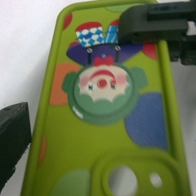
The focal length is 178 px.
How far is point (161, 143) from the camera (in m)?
0.092
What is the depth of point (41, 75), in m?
0.189
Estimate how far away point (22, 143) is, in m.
0.082
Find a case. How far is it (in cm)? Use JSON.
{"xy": [104, 122], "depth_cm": 10.0}
